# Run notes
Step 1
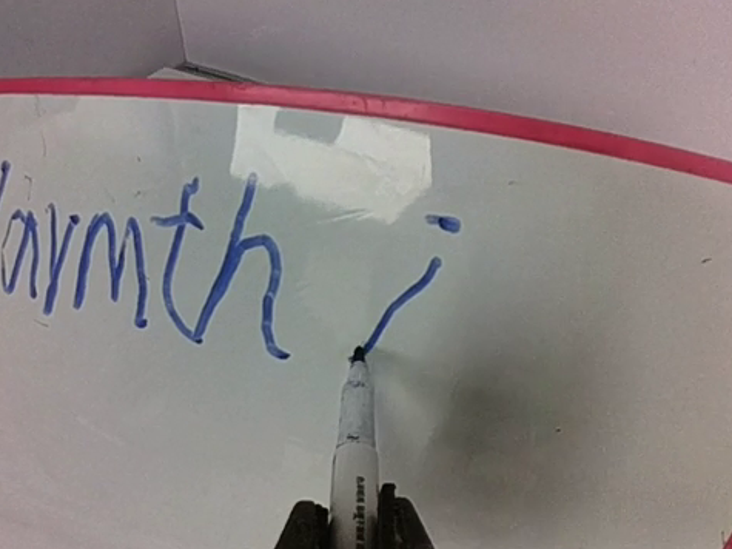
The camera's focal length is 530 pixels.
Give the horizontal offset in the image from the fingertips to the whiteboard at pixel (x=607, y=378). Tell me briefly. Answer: 6.8 centimeters to the right or so.
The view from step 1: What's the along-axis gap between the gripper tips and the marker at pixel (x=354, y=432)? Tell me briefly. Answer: 2.1 centimeters forward.
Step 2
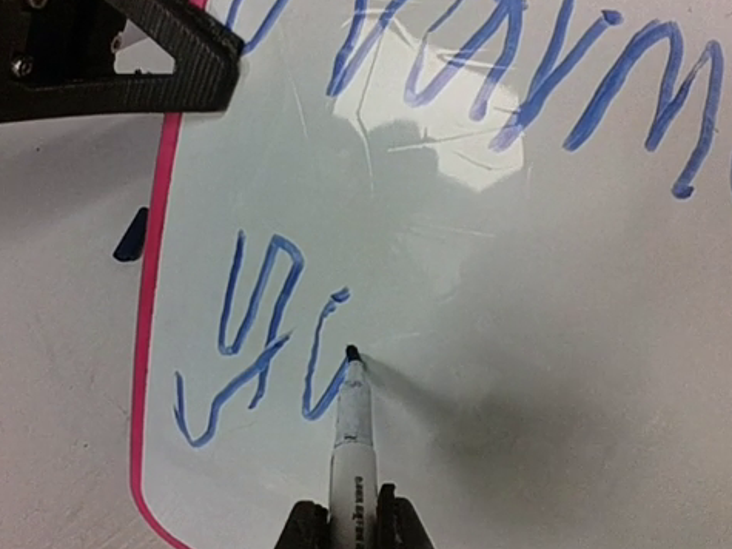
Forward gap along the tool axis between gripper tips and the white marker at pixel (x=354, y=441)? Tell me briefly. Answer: 1.9 centimeters forward.
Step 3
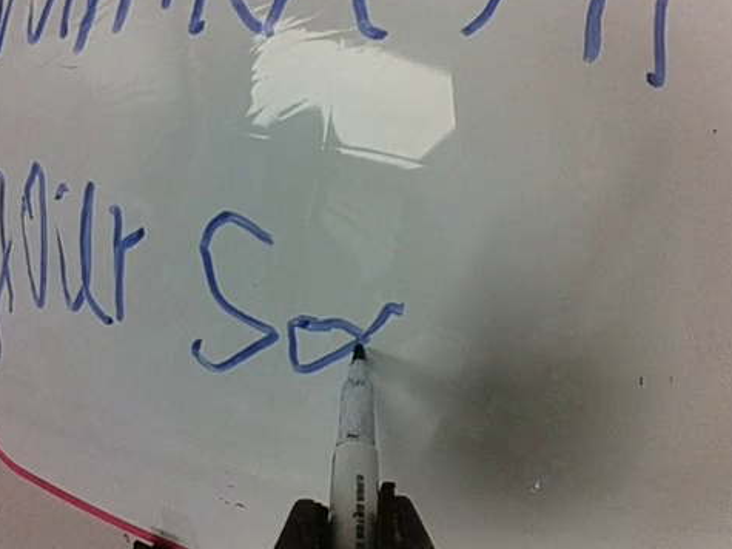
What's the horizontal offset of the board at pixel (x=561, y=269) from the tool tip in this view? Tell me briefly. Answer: 4.9 centimeters to the right or so.
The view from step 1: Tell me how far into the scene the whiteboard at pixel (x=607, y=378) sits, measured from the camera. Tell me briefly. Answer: Roughly 13.0 centimeters from the viewpoint.
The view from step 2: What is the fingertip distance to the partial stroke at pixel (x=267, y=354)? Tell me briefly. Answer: approx 6.8 centimeters
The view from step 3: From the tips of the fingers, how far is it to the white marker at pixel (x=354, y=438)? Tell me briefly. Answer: About 2.1 centimeters straight-line.
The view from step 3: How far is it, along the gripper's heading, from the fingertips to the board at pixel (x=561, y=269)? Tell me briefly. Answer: 4.5 centimeters or so.
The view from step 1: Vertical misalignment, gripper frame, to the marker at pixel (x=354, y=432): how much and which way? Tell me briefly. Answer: 0.4 centimeters up relative to the gripper axis.
